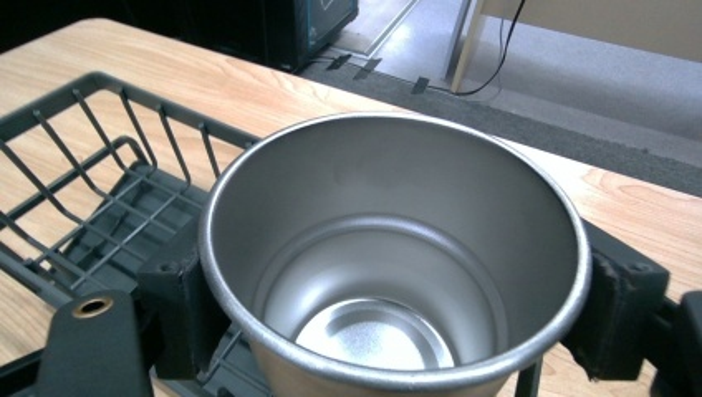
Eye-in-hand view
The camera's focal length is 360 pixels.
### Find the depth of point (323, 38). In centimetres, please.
The depth is 161 centimetres.

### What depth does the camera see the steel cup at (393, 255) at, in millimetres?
I'd say 114 millimetres.

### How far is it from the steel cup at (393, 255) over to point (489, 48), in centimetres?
Somewhere around 194 centimetres.

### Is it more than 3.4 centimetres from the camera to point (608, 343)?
Yes.

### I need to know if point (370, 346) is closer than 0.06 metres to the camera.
No.

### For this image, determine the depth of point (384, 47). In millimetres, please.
1760 millimetres or so.

